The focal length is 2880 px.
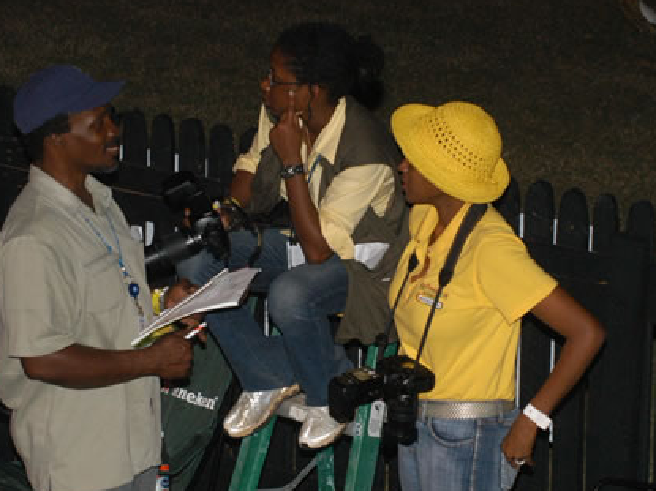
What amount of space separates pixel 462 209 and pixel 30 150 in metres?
1.51

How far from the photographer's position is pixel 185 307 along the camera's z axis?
33.3 ft

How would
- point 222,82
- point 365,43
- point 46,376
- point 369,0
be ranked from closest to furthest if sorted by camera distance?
point 46,376, point 365,43, point 222,82, point 369,0

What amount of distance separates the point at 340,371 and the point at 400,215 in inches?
26.1

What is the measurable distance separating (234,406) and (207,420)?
1037 mm

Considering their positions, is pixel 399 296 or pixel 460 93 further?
pixel 460 93

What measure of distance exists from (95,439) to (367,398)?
1061 mm

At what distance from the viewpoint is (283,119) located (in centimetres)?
1109

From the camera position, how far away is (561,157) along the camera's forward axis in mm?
24348

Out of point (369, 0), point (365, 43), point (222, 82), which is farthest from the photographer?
point (369, 0)

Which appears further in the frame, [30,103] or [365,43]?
[365,43]

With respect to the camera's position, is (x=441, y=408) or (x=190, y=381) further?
(x=190, y=381)

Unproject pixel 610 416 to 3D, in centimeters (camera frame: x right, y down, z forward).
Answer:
(120, 72, 1217)

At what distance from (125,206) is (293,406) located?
124 inches

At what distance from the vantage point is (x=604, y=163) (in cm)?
2400

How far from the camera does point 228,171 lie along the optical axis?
13.9 m

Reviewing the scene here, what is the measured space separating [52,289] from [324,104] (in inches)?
81.6

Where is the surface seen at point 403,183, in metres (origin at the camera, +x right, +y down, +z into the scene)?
(0.27, -0.22, 10.11)

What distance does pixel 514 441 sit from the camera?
9749 mm

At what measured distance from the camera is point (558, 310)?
948cm

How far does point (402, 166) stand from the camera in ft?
33.1

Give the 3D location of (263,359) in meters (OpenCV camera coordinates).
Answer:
(-0.26, 0.46, 11.61)

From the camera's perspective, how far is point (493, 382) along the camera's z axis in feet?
32.6
